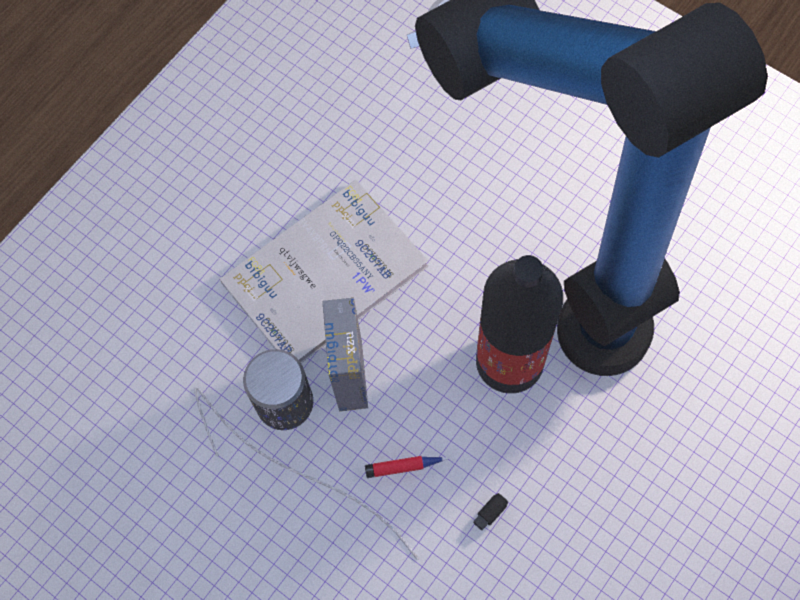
How long would a straight line from the point at (615, 436) to the book at pixel (322, 269) be? In meters, please.
Answer:
0.43 m.
So how far away from us is the plug at pixel (491, 511) in this picture? In meters, please.
Answer:
1.37 m.
Could you tell me how far apart the plug at pixel (491, 511) and the box at pixel (345, 354) really are? In meters, please.
Answer:
0.27 m.
I'd like the distance from the camera to the book at pixel (322, 269). In meters, please.
Answer:
1.49 m.
Let me know the depth of the point at (346, 494). In meters, please.
Answer:
1.40 m.
Determine the distance from the point at (547, 74) to the point at (255, 358). In meters, please.
Answer:
0.53 m.
